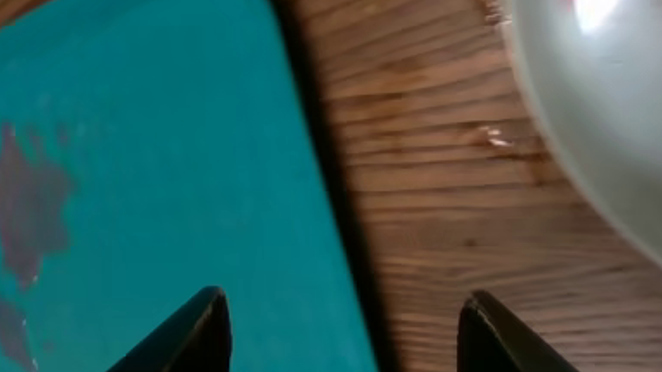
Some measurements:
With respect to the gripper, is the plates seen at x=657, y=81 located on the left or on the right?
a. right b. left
a. right
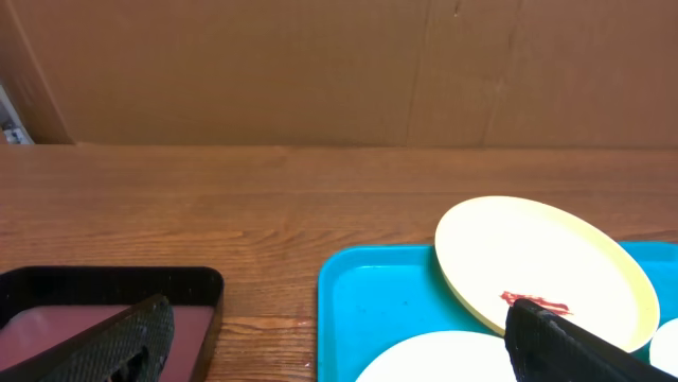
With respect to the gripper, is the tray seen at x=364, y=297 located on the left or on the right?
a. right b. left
a. right
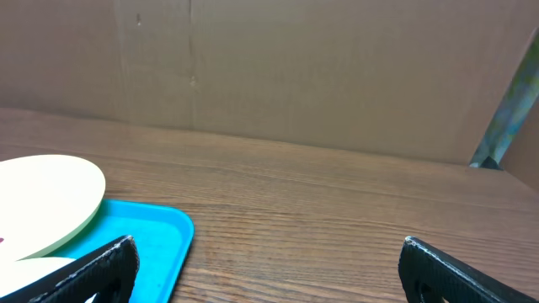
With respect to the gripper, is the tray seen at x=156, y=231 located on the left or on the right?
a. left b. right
a. left
